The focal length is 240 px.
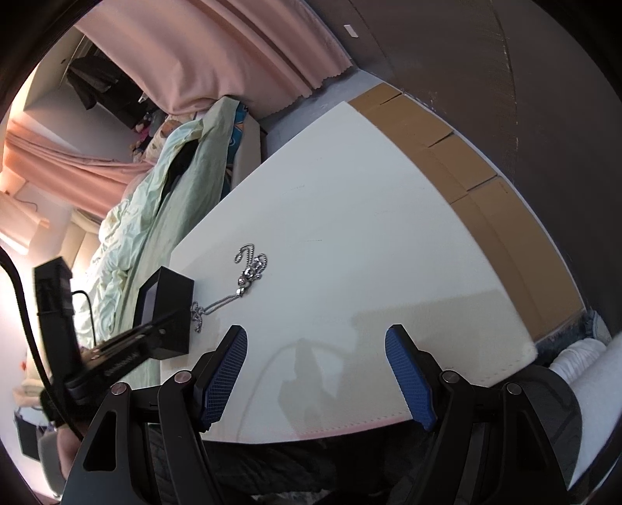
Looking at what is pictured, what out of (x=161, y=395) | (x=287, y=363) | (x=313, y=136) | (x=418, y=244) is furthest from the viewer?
(x=313, y=136)

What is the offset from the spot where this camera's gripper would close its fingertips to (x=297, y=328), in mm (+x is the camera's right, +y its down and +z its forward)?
(-15, 13, 57)

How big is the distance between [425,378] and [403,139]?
3.037 ft

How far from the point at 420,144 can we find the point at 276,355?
33.37 inches

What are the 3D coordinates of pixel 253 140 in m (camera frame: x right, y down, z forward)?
(-0.346, -0.713, 1.186)

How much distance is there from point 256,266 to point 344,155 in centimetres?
15.0

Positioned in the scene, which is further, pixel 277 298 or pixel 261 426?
pixel 277 298

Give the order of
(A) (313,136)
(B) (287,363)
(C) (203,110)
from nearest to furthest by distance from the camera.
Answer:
(B) (287,363) < (A) (313,136) < (C) (203,110)

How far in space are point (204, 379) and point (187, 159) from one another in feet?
2.994

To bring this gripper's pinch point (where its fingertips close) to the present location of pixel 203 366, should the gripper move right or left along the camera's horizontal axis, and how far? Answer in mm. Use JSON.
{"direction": "left", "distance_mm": 45}

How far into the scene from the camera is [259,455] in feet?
0.995

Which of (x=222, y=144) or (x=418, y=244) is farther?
(x=222, y=144)

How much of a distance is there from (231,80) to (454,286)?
1.667 m

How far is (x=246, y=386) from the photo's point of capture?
0.193 metres

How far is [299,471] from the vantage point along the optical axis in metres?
0.291

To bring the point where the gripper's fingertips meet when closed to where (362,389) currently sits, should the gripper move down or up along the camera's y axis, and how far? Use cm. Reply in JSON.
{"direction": "down", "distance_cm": 4.0}

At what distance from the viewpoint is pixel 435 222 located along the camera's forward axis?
146 millimetres

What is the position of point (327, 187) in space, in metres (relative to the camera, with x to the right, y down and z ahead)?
(0.012, -0.079, 0.229)

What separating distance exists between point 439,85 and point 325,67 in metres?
1.017

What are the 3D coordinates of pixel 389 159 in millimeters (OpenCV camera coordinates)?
(67, -96, 191)

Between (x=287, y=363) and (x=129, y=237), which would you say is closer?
(x=287, y=363)

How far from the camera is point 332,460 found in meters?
0.314

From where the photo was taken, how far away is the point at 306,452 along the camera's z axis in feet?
1.081

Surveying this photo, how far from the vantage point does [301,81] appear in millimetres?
1211

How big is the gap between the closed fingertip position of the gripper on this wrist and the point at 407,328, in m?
0.055

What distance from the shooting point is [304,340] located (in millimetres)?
177

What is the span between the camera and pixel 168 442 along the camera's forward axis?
4.3cm
